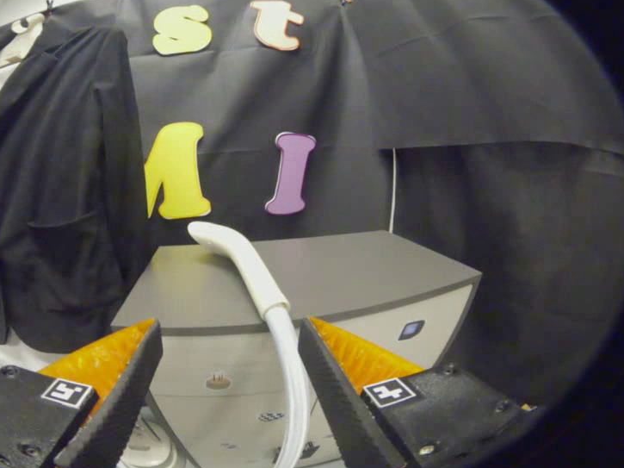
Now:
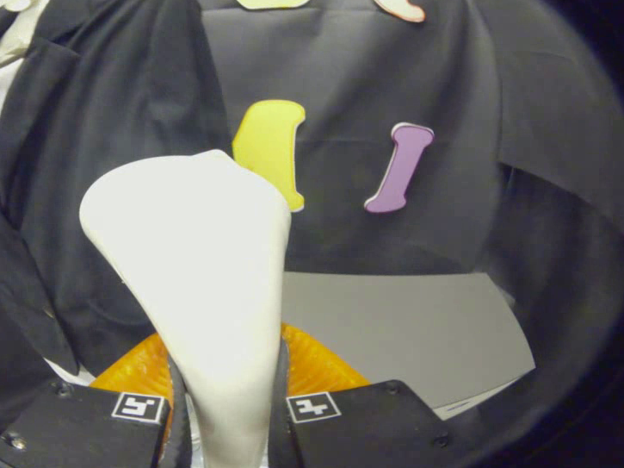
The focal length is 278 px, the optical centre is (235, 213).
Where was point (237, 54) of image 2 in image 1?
[153, 90]
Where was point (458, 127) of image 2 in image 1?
[337, 132]
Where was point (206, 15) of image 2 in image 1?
[131, 61]
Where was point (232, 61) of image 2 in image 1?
[149, 96]
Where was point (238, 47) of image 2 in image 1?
[154, 85]
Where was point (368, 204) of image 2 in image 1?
[268, 206]
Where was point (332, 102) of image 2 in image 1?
[224, 123]
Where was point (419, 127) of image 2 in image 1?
[300, 134]
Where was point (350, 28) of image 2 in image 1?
[238, 63]
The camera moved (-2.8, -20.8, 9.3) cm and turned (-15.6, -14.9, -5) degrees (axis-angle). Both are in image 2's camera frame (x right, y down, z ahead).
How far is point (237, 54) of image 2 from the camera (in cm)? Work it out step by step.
In image 1: (153, 90)
Lens distortion: too large to triangulate
Depth ~ 52.4 cm
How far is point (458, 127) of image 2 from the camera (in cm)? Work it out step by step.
In image 1: (337, 132)
Lens distortion: too large to triangulate
Depth ~ 51.4 cm
